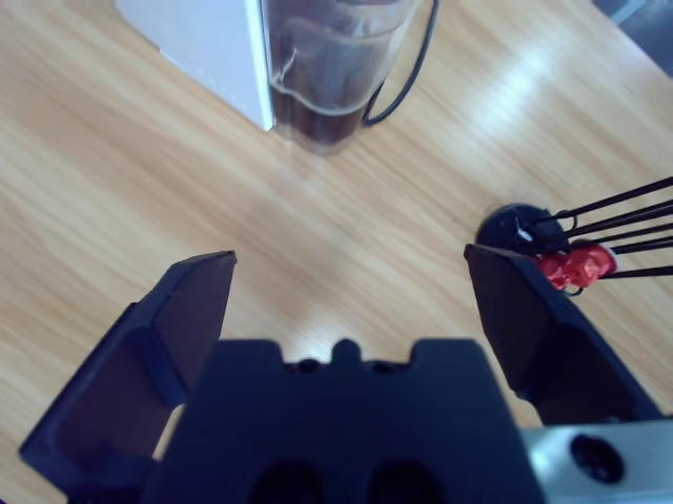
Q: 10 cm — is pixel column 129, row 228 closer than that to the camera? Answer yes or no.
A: no
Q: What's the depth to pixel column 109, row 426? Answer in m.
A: 0.062 m from the camera.
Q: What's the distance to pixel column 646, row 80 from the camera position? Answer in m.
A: Estimated at 0.397 m.
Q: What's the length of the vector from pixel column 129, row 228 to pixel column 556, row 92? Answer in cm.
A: Looks like 48.4 cm.
